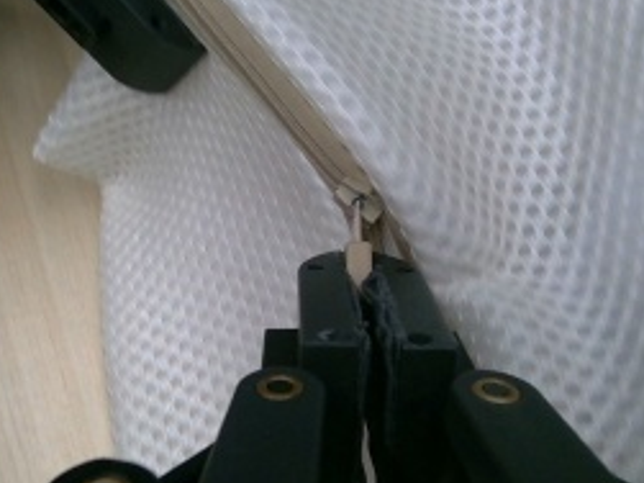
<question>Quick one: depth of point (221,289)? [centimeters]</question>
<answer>12cm</answer>
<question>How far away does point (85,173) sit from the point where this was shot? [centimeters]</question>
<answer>17cm</answer>
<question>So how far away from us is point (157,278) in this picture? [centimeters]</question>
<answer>14cm</answer>
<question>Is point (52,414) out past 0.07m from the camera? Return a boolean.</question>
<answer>True</answer>
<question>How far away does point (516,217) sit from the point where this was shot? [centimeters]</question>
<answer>10cm</answer>
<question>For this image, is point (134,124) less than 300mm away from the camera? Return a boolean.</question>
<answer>True</answer>
